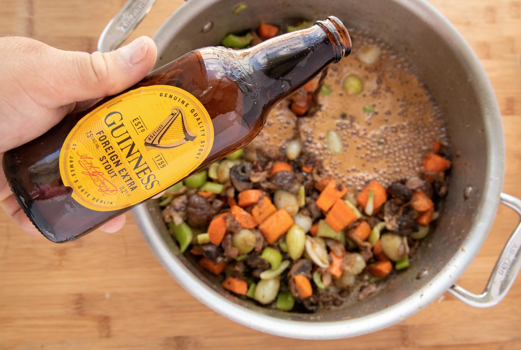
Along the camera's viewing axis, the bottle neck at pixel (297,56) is 32.4 cm out.
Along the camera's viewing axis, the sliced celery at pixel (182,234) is 42.3 cm out.
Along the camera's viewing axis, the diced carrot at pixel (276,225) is 42.9 cm out.
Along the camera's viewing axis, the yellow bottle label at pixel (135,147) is 30.7 cm out.
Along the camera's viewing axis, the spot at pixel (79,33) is 44.2 cm out.
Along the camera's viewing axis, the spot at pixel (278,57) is 32.4 cm out.
